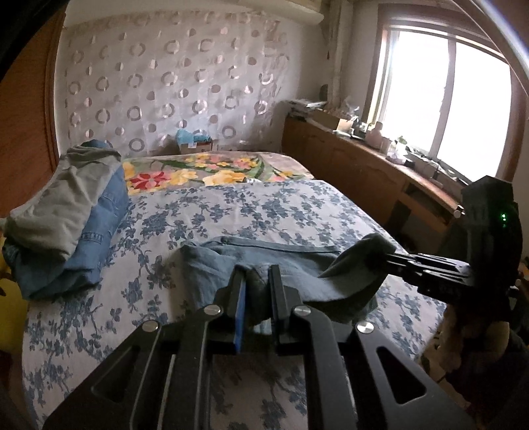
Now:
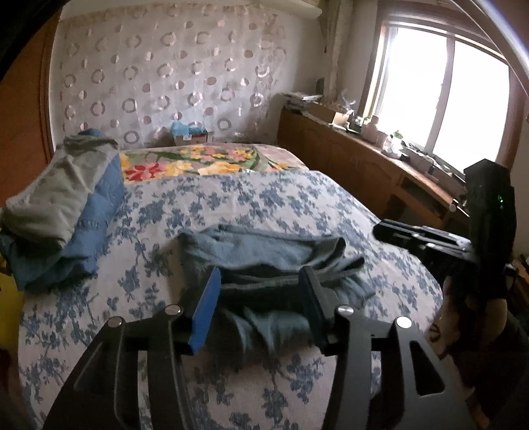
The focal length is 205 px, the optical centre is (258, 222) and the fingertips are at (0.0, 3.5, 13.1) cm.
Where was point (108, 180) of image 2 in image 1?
[112, 191]
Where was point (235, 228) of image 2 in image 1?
[238, 240]
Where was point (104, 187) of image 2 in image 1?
[107, 198]
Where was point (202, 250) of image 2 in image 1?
[204, 263]
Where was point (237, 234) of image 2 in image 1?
[239, 247]
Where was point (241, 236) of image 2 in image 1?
[243, 248]
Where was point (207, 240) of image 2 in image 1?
[209, 253]
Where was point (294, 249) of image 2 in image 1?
[296, 261]
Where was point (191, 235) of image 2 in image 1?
[194, 247]
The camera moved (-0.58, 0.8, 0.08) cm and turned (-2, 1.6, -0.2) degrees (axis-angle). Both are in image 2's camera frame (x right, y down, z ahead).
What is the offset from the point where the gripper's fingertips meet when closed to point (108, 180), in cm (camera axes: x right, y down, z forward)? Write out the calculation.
Same point in image 1: (112, 191)
Lens distortion: too large to triangulate
Estimated depth ≈ 23.9 cm
Right of the camera ≈ -22.3 cm
Down from the camera ≈ -6.4 cm
Offset = (right, down, depth) - fingertips = (-22.3, -6.4, 23.9) - (0.0, 3.5, 13.1) = (-22.3, -9.9, 10.8) cm
Would the fingertips close on that exact spot? no
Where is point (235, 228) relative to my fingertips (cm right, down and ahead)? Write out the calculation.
Same point in image 1: (238, 240)
Lens distortion: small
Corrected for the turn = (238, 240) rotated by (2, -1.6, 0.2) degrees = (232, 233)
Parallax in y = 233 - 228 = 5 px, too small to triangulate
Estimated depth ≈ 29.9 cm
Right of the camera = (x - centre x) · depth / focal length = (235 - 258) · 29.9 / 205 = -3.4 cm
Down from the camera = (y - centre y) · depth / focal length = (228 - 222) · 29.9 / 205 = 0.9 cm
Offset = (right, down, depth) - fingertips = (-3.4, 0.9, 29.9) - (0.0, 3.5, 13.1) = (-3.4, -2.6, 16.8) cm
Would the fingertips close on that exact spot? no
